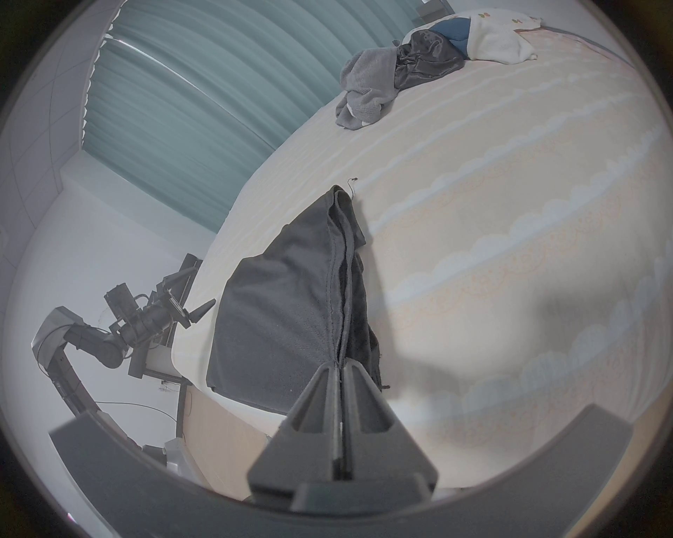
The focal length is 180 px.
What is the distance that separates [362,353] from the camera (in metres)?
0.106

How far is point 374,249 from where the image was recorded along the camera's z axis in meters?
0.154

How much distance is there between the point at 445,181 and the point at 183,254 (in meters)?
2.748

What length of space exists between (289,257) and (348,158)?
7.50 inches

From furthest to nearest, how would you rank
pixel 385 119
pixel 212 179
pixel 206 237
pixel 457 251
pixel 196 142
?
1. pixel 206 237
2. pixel 212 179
3. pixel 196 142
4. pixel 385 119
5. pixel 457 251

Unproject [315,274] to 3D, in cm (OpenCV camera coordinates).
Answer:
(-1.9, 0.5, 16.8)

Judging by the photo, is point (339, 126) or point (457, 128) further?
point (339, 126)

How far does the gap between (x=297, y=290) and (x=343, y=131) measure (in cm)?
38.4

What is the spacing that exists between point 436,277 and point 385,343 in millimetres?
54

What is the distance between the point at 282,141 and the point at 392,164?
160.9cm

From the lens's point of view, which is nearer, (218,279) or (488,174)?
(488,174)

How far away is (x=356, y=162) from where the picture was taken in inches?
9.66

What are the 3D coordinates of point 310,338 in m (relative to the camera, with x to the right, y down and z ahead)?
(-0.021, 0.056, 0.142)

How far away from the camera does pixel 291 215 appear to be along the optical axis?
30.7 centimetres

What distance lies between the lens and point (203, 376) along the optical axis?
0.306 meters

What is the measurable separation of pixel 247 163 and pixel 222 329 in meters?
1.796

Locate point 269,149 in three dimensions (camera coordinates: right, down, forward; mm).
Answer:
(-604, -1076, 1395)

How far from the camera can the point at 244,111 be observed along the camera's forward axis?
1086 mm

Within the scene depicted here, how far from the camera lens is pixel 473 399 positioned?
2.63 inches

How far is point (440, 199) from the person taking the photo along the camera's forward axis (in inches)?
5.13

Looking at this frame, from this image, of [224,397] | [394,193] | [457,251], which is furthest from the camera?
[224,397]

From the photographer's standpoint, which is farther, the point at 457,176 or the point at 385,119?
the point at 385,119

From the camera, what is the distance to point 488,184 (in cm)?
10.5
